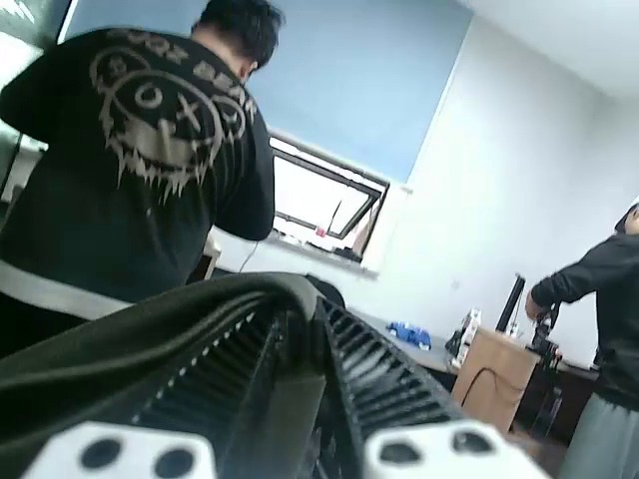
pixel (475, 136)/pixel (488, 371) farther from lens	pixel (475, 136)
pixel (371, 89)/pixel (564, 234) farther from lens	pixel (564, 234)
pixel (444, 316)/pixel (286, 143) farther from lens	pixel (444, 316)
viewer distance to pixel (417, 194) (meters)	3.1
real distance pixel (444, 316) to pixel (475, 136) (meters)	1.3
